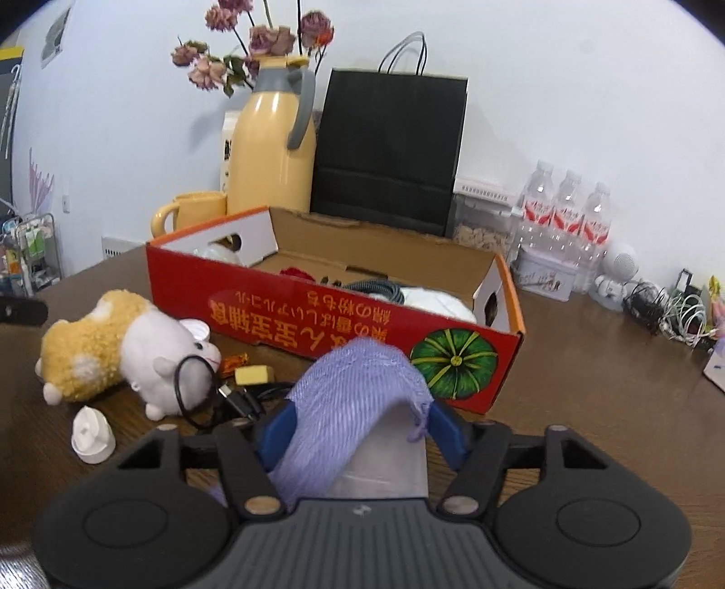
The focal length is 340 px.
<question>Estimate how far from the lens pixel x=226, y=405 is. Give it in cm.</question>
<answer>About 18.7 cm from the camera.</answer>
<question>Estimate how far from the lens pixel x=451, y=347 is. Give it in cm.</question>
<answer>About 21.5 cm from the camera.</answer>
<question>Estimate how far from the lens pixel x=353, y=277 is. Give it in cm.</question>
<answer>About 43.5 cm from the camera.</answer>
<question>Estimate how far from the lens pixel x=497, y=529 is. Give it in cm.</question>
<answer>About 4.7 cm from the camera.</answer>
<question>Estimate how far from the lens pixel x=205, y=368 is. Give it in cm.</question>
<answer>About 19.0 cm from the camera.</answer>
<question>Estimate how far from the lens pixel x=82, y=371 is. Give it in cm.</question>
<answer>About 15.8 cm from the camera.</answer>
